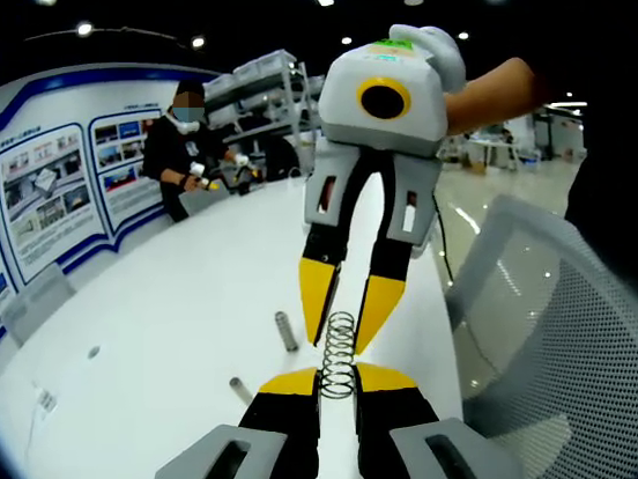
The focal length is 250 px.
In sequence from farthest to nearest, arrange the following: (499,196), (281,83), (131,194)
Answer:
(281,83) → (131,194) → (499,196)

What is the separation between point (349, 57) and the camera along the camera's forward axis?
97 mm

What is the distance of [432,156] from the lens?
0.461 feet

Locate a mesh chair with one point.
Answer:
(576, 315)

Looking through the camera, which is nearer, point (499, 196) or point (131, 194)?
point (499, 196)

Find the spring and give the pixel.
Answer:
(340,355)

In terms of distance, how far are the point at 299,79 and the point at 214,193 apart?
1.74m

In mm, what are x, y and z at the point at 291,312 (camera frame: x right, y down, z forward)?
(-41, 108, 350)

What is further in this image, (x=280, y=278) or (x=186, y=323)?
(x=280, y=278)

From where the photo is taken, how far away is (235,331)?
1.078 ft

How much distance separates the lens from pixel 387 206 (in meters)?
0.14

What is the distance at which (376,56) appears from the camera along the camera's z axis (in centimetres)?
9.3

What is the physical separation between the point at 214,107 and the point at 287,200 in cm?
239.1

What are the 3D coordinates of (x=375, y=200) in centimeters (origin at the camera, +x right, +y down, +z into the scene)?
(19.2, -13.4, 82.0)

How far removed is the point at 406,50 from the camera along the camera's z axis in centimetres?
9.8

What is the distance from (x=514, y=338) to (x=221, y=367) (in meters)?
0.34

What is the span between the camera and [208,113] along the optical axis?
8.961 ft

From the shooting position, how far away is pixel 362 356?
0.25 m

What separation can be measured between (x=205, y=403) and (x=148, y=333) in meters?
0.22
